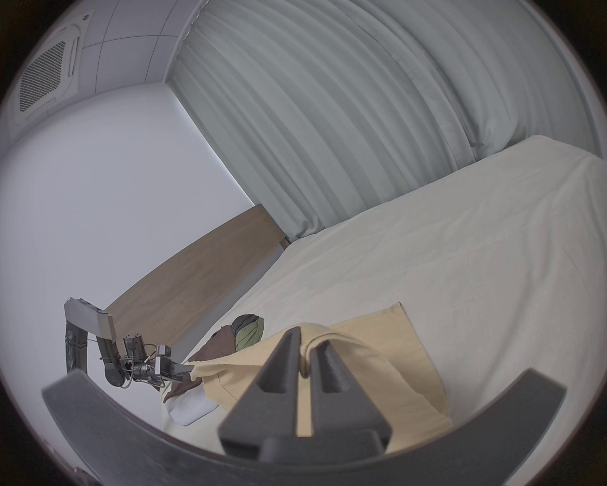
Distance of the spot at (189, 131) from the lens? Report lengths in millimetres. About 1186 mm.
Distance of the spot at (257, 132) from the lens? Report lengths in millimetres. About 1056 mm.
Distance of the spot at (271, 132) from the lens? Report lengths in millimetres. About 1030 mm.
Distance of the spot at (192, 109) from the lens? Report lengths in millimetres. About 1117 mm.
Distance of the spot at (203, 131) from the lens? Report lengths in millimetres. About 1202 mm.
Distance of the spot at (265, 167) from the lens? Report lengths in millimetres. About 1209 mm.
